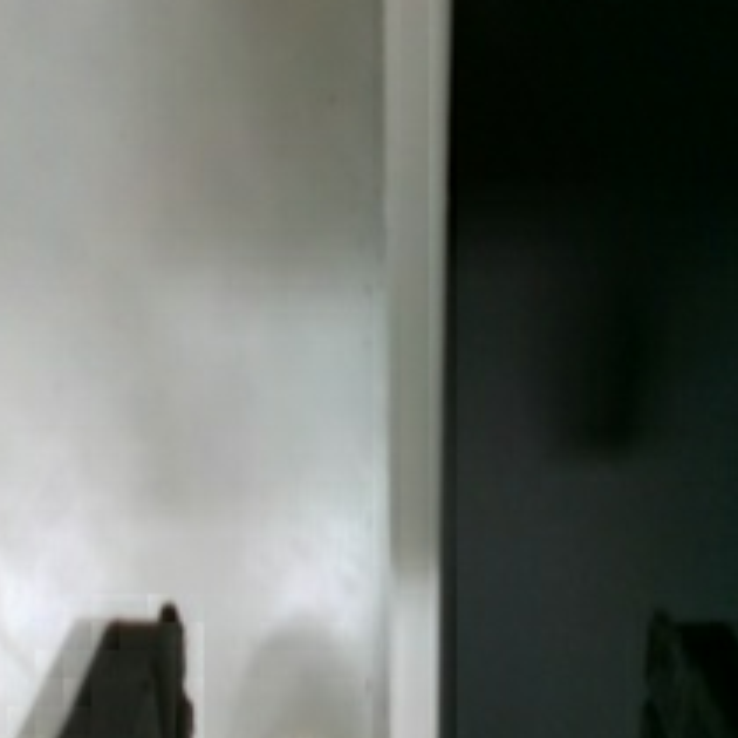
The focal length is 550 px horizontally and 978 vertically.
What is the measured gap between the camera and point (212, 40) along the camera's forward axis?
0.088 meters

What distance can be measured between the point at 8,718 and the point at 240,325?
0.239ft

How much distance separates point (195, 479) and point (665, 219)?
88 millimetres

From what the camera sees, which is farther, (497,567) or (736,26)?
(497,567)

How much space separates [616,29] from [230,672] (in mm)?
98

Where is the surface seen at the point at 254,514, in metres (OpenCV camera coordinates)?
(-0.022, 0.016, 0.107)

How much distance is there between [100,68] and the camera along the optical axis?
8.9cm

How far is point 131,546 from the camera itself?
109 millimetres

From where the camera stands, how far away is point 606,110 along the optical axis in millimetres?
90

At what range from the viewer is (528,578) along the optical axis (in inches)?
4.30

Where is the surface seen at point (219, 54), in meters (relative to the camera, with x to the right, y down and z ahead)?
(-0.024, -0.028, 0.089)

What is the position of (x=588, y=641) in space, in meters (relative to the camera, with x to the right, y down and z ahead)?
(0.044, 0.031, 0.112)

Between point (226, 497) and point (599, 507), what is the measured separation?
0.071m

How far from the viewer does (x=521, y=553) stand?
0.108 meters

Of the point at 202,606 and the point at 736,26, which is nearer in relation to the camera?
the point at 736,26

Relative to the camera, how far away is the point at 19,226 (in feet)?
0.311

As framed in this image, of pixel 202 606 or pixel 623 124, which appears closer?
pixel 623 124

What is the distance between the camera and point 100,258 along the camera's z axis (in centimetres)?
9.6

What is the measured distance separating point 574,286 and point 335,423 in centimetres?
4.5

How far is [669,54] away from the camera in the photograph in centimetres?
8.8

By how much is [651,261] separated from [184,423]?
0.085 meters
